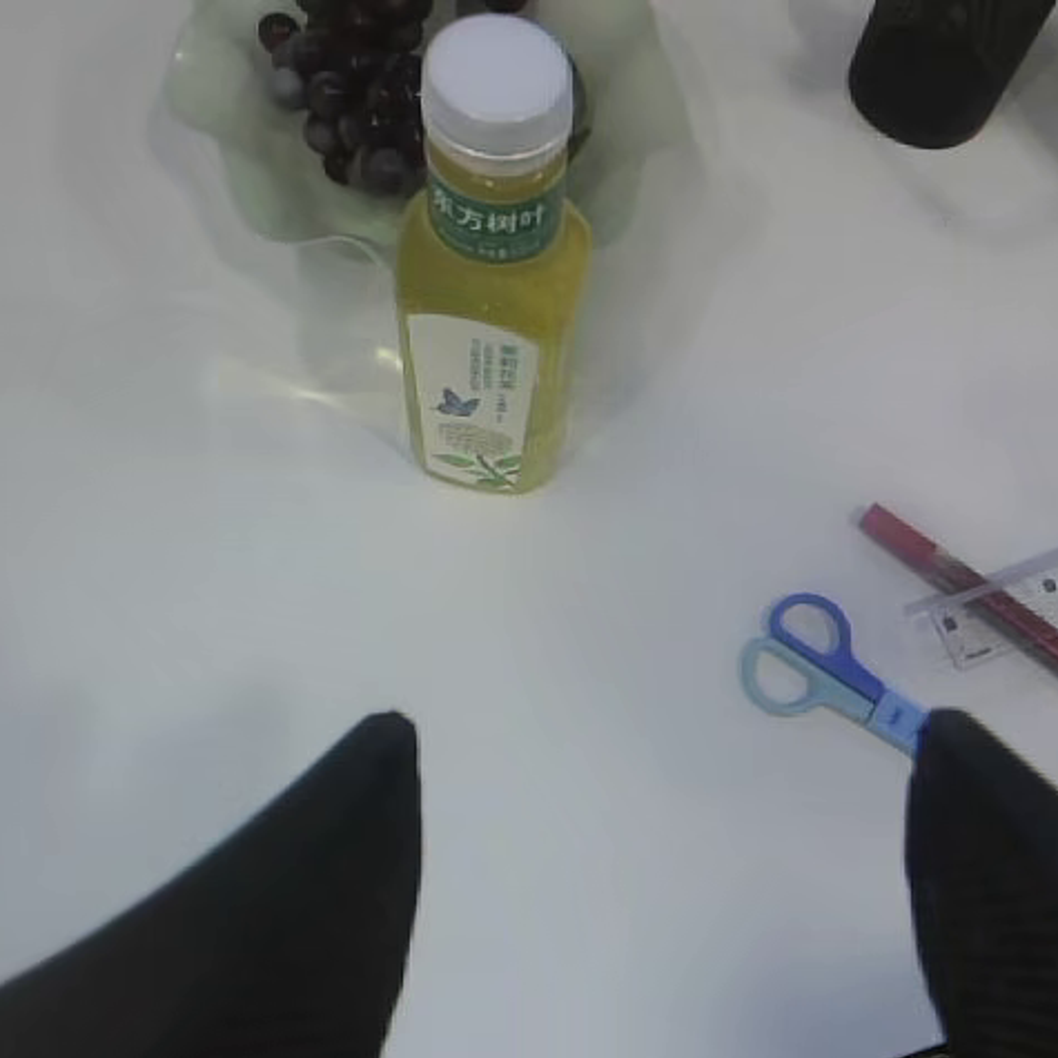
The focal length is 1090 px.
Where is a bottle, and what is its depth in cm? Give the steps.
Position in the image: (495, 246)
Edge pixels: (403, 240), (586, 265)
Size in pixels = sqrt((586 - 403)**2 + (265 - 240)**2) = 185 px
Actual size ~ 5.8 cm
Depth = focal length * actual size / size in pixels = 1090 * 5.8 / 185 = 34.2 cm
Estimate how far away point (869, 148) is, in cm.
57.2
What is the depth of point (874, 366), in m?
0.515
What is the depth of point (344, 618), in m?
0.430
